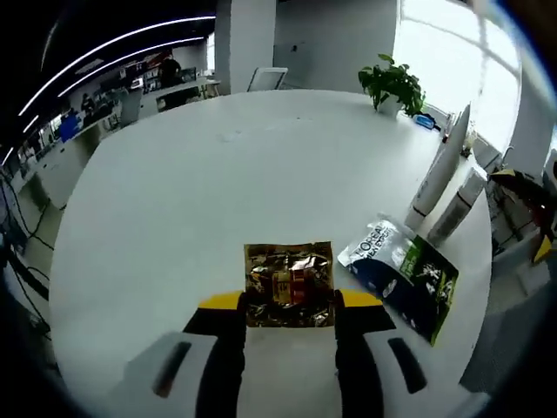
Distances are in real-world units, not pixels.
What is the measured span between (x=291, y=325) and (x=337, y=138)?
416 millimetres

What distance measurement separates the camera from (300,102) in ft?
2.269

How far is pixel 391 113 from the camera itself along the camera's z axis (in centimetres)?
75.0

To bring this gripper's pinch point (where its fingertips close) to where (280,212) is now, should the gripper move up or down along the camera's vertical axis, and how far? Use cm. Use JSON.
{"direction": "up", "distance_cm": 4.5}

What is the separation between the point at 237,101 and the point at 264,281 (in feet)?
2.546

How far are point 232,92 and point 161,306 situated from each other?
2809 mm

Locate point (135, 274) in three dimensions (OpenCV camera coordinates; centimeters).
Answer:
(-16.4, 7.4, 14.6)

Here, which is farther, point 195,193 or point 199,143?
point 199,143

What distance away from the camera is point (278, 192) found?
0.253 metres

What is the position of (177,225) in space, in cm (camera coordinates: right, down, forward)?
(-13.1, 2.2, 20.1)

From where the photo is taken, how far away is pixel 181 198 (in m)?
0.236

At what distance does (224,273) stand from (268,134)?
332 millimetres

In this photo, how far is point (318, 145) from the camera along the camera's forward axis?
1.221 ft

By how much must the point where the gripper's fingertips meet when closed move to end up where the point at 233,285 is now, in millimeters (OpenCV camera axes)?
(-43, 21, 33)

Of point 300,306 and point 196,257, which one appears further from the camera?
point 196,257

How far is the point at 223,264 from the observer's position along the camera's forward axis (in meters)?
0.172

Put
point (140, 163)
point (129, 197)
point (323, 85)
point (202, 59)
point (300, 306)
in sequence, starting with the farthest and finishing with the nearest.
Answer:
point (202, 59) > point (323, 85) > point (140, 163) > point (129, 197) > point (300, 306)

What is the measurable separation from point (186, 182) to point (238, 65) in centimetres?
267.7

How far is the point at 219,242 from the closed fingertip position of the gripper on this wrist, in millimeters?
94

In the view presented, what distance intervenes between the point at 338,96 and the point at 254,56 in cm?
200.2

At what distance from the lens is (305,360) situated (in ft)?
0.362

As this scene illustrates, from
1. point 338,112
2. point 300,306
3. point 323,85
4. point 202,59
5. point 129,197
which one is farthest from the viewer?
point 202,59

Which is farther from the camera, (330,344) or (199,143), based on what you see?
(199,143)

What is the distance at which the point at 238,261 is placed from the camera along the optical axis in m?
0.176

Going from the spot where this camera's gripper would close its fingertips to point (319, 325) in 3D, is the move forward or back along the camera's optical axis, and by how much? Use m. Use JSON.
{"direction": "back", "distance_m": 0.028}

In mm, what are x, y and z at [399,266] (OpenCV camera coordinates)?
(133, 65, 170)

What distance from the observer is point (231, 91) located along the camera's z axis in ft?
7.233
